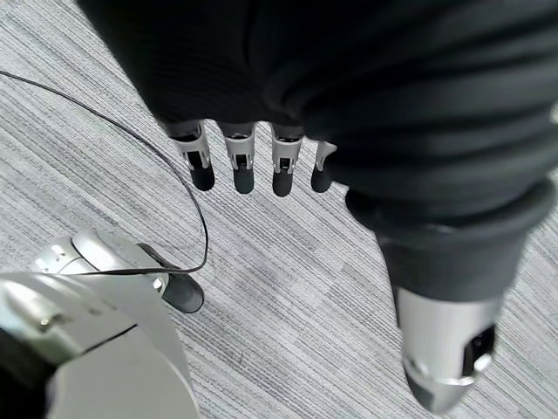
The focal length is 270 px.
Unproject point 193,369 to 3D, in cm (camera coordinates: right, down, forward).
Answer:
(-20.1, 31.6, 60.0)

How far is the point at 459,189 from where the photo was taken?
6.5 cm

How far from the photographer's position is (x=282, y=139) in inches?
7.13

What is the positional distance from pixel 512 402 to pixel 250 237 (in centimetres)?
89.4

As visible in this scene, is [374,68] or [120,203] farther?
[120,203]

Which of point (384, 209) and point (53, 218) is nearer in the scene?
point (384, 209)

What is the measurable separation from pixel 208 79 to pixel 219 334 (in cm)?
61.5

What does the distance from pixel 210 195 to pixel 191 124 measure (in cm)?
50.2

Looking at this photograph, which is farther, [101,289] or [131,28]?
[101,289]

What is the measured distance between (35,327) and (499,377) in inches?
41.50

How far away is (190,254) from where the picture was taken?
1.994 ft

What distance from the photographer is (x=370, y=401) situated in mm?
692

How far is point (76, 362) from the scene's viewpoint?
0.076 metres

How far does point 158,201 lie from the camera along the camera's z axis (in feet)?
1.959

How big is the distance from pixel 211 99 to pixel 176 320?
1.962ft

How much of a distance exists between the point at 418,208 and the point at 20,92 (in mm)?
792

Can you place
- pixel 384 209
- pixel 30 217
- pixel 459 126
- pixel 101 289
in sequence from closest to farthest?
pixel 459 126 < pixel 384 209 < pixel 101 289 < pixel 30 217

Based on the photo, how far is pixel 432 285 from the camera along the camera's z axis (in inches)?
3.46

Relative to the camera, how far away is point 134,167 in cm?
58.9

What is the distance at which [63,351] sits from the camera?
74 mm

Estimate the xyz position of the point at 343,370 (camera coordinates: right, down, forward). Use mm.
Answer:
(146, 360, 679)

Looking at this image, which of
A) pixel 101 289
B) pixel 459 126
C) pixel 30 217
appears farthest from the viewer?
pixel 30 217

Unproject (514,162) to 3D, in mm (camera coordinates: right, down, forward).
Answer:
(53, -14, 63)
